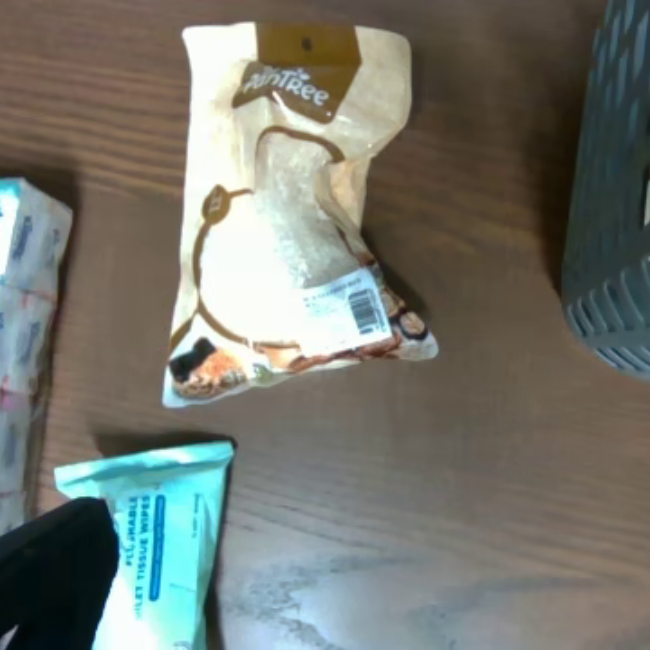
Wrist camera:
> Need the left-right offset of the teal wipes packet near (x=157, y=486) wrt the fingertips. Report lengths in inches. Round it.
Roughly 5 inches to the left.
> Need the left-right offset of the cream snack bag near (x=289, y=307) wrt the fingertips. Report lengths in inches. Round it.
Roughly 2 inches to the left.
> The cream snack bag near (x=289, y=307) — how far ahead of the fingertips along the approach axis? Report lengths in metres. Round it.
It's 0.22 metres.
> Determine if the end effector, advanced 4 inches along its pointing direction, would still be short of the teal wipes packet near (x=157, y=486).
Yes
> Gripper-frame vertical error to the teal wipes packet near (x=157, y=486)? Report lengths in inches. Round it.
Shift 5 inches down.
